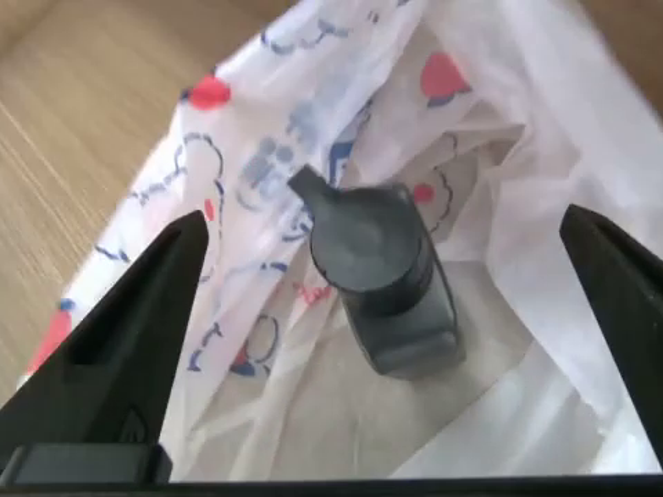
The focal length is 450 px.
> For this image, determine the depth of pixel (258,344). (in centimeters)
Its depth is about 24.0 cm.
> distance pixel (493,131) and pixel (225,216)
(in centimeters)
Best guess: 13.2 cm.
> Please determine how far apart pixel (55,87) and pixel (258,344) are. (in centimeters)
Close to 28.8 cm.
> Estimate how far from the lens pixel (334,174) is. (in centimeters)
Pixel (334,174) sits about 23.3 cm away.
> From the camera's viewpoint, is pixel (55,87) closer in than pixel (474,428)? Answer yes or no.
no
